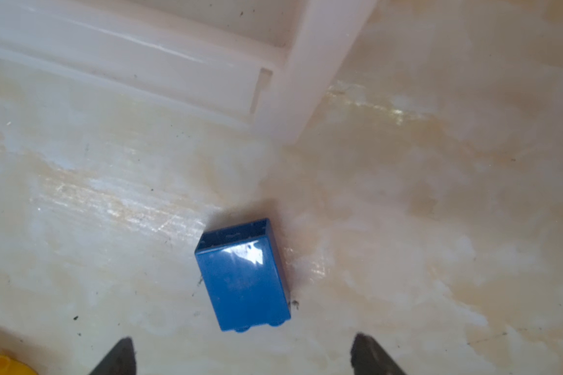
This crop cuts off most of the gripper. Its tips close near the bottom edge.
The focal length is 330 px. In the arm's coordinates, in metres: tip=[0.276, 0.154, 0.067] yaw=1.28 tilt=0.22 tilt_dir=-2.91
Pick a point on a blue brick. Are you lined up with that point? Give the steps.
Blue brick: at (237, 256)
Spot straight below the gripper: (250, 272)
Error right in the picture ≈ -0.005 m
Error up in the picture ≈ 0.007 m
Picture right, in the arm's axes = (cos(yaw), sin(yaw)) = (cos(1.28), sin(1.28)) = (0.287, 0.958)
Picture up, in the arm's axes = (-sin(yaw), cos(yaw)) = (-0.958, 0.287)
Move = error right × picture right + error up × picture up = -0.005 × (0.287, 0.958) + 0.007 × (-0.958, 0.287) = (-0.008, -0.003) m
Goal = tip + move = (0.276, 0.154) + (-0.008, -0.003) = (0.268, 0.151) m
Length of the move = √((-0.008)² + (-0.003)²) = 0.009 m
Lined up (within 0.02 m)? 0.009 < 0.02, so yes
